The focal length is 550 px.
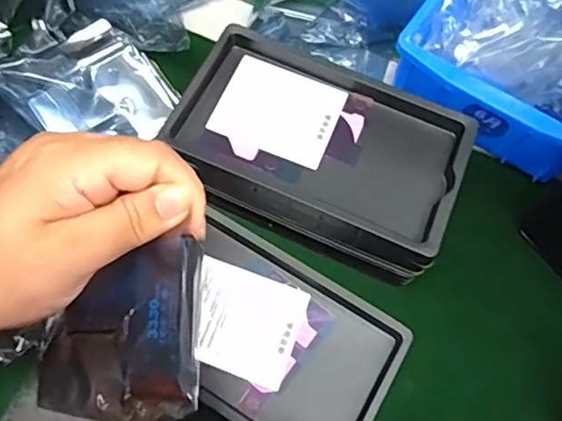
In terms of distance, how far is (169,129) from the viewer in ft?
0.99

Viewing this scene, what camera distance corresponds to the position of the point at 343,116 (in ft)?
1.05

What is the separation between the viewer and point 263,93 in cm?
32.5

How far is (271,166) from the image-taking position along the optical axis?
30.6 cm

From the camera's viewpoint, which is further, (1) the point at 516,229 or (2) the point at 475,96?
(1) the point at 516,229

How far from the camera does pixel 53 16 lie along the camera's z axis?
1.238 ft

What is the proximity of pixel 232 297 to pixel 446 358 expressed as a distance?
0.13 meters

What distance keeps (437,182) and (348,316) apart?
0.302 feet

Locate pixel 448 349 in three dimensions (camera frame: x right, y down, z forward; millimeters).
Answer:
(98, 81, 332)

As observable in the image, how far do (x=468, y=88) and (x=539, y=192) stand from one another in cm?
9.6

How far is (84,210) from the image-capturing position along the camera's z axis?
211mm

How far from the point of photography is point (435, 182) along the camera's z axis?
0.31m

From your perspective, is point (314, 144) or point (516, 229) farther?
point (516, 229)

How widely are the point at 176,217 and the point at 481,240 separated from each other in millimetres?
211

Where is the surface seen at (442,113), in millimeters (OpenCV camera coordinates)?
(94, -56, 318)

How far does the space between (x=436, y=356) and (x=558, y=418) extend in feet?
0.24

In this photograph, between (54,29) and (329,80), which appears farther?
(54,29)

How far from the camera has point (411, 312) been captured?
0.34m

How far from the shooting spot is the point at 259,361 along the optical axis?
0.31 metres

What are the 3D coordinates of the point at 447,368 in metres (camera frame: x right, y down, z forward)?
(0.097, 0.091, 0.329)

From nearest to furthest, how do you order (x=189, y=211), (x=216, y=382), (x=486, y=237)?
(x=189, y=211), (x=216, y=382), (x=486, y=237)

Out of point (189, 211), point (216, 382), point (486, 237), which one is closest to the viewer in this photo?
point (189, 211)
